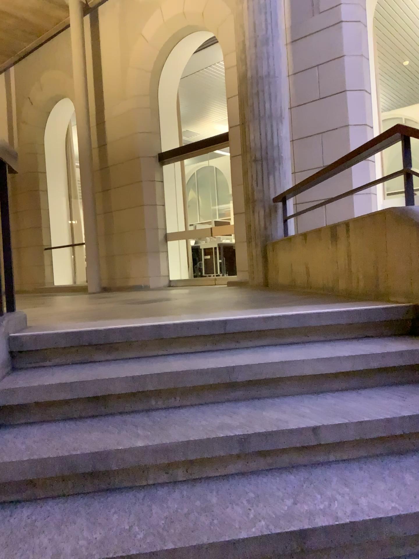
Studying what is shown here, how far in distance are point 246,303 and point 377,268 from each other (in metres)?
0.77

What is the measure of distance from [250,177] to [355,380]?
10.9 feet

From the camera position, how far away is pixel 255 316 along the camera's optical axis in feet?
7.38

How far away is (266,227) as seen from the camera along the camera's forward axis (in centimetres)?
492

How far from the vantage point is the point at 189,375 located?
186 centimetres

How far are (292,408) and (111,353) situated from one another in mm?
840

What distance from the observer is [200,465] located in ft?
5.15

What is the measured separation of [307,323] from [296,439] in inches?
31.2

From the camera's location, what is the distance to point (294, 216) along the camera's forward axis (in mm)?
4449

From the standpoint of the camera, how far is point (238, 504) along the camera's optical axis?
4.44ft

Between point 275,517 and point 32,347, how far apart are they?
131 centimetres

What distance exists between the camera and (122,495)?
146 centimetres

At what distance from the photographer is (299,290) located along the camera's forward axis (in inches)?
152

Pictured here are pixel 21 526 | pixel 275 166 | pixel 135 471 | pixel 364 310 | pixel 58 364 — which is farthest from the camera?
pixel 275 166

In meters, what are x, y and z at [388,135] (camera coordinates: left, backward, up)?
(-1.08, -2.80, 0.83)

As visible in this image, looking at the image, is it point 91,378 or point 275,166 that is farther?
point 275,166

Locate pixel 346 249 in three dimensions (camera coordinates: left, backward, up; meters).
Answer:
(-0.91, -3.07, 0.16)

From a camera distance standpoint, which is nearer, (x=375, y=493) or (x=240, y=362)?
(x=375, y=493)

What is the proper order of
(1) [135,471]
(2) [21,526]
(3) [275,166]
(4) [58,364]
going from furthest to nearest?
(3) [275,166], (4) [58,364], (1) [135,471], (2) [21,526]

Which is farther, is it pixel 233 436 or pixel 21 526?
pixel 233 436

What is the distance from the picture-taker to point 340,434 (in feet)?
5.30

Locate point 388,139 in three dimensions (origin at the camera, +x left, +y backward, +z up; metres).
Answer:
(-1.08, -2.80, 0.80)

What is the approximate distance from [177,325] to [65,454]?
33.0 inches
